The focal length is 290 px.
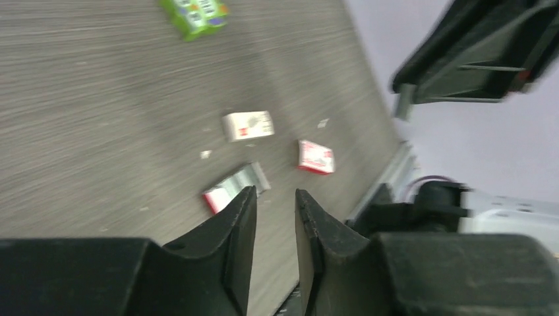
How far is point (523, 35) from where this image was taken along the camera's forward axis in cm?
18.3

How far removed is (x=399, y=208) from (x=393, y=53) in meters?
0.38

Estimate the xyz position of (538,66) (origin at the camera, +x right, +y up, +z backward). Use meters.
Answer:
(0.178, 0.064, -0.193)

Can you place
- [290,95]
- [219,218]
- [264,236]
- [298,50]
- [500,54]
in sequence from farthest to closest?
[298,50], [290,95], [264,236], [500,54], [219,218]

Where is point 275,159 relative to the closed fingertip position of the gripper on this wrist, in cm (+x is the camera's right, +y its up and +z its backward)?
(-0.3, 1.8, -22.3)

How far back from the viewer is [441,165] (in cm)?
71.0

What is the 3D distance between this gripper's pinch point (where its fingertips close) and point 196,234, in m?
0.07

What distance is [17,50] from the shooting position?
20.5cm

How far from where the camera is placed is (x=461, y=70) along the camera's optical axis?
0.19m

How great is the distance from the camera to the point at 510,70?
0.627 feet

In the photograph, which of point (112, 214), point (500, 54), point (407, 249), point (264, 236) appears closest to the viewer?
point (407, 249)

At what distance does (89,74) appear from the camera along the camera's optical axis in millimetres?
236

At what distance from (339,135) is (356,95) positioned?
13.1 centimetres

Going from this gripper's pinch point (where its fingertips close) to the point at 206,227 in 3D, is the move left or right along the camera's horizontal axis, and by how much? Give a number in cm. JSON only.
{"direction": "left", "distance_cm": 2.0}

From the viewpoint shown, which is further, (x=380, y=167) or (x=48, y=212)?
(x=380, y=167)

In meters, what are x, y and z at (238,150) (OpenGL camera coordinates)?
(-0.047, 0.011, -0.332)

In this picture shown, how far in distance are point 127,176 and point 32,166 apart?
6.2cm

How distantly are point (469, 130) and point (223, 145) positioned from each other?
1.936 ft

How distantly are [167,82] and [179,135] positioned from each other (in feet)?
0.18

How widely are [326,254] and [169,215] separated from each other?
0.23 meters

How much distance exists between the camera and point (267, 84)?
393 mm

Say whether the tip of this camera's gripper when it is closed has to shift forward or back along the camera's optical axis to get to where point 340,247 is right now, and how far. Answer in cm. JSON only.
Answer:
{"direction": "back", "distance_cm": 7.9}

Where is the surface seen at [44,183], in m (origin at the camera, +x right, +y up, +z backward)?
(-0.167, -0.017, -0.200)

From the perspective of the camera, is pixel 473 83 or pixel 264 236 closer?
pixel 473 83

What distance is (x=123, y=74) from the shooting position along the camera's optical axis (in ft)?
0.84

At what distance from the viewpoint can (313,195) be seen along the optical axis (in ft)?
1.35

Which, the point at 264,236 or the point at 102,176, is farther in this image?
the point at 264,236
